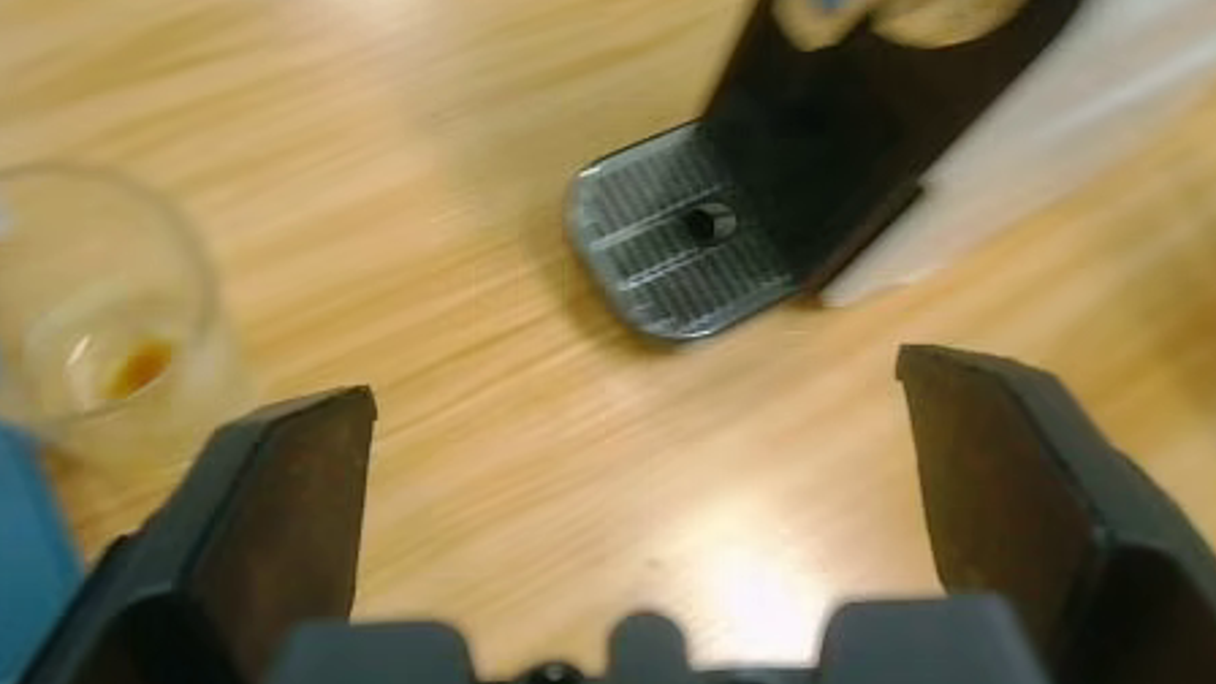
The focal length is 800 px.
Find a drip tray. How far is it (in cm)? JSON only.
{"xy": [669, 237], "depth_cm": 32.0}
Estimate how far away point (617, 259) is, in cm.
31.3
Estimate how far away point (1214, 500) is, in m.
0.381
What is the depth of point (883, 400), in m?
0.352
